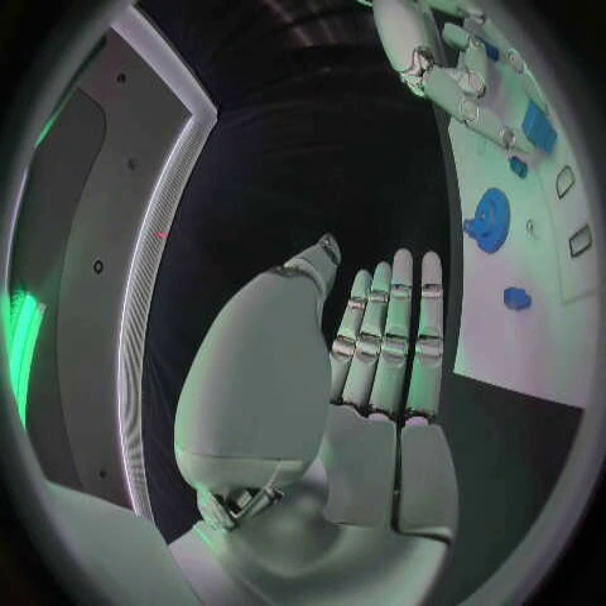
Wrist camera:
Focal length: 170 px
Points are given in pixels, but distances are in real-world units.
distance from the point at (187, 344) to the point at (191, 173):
1237 mm.
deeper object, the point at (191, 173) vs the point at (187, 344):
The point at (191, 173).
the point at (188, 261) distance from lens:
807 mm.
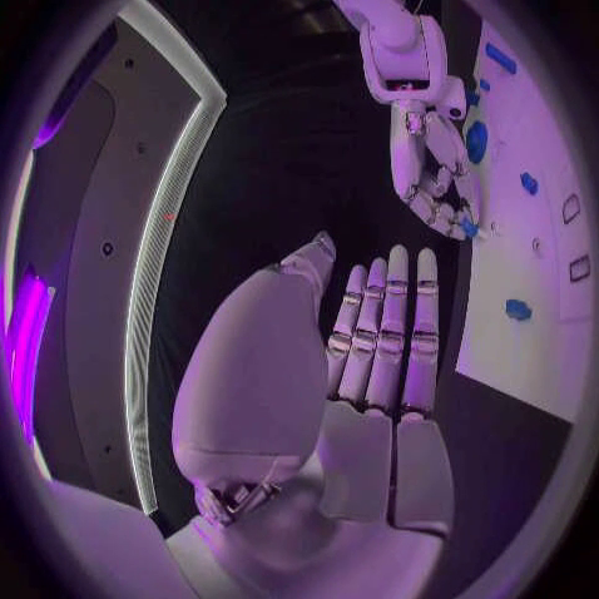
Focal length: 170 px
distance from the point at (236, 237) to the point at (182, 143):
1199 mm.
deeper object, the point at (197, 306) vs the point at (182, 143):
The point at (182, 143).
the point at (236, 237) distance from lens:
704 mm.
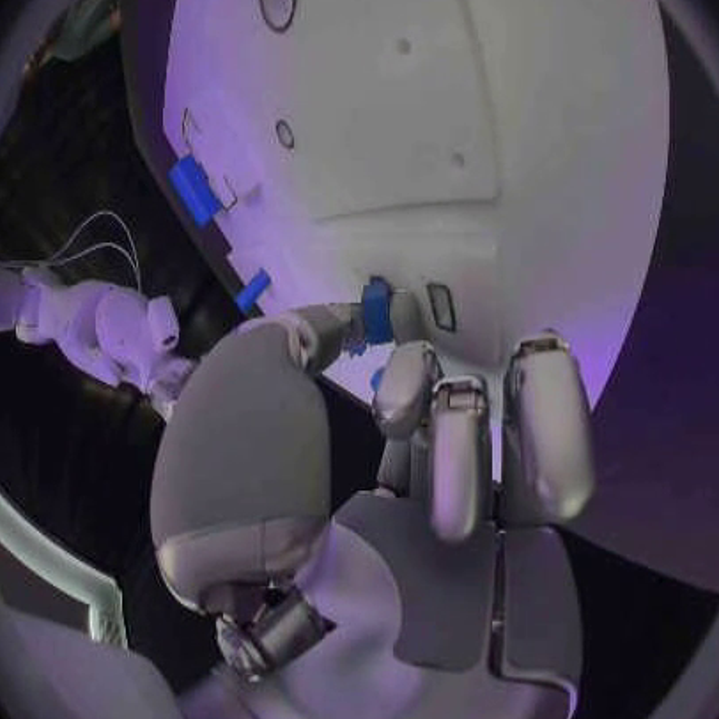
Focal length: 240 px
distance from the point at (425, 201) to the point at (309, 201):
71 mm.
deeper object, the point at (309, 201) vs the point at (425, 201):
The point at (309, 201).
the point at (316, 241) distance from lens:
154 mm.
